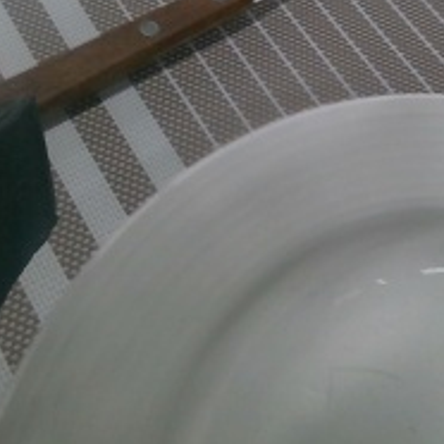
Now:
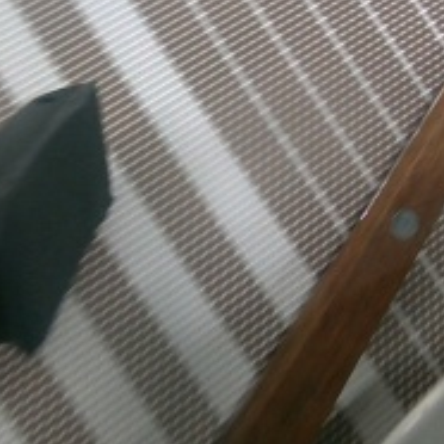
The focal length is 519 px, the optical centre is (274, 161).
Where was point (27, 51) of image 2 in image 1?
out of view
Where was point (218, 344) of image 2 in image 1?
[101, 192]
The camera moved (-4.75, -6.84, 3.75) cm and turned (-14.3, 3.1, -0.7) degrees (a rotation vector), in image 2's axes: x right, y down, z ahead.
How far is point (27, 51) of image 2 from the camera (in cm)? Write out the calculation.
Same point in image 1: out of view, so can't triangulate
Estimated depth: about 11.3 cm
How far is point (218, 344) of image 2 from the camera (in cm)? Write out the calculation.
Same point in image 1: (101, 192)
Lens distortion: small
Without the rotation = (101, 192) rotated by (14.3, -3.1, 0.7) degrees = (66, 58)
Disparity in y = 58 - 344 = -286 px
Pixels from centre = 58 - 161 = -103 px
Depth = (focal length * move down - pixels from centre * move ahead) / disparity = (519 * (-6.84) - (-103) * 3.75) / (-286) = (-3549.96 - (-386.25)) / (-286) = -3163.71 / (-286) = 11.1 cm
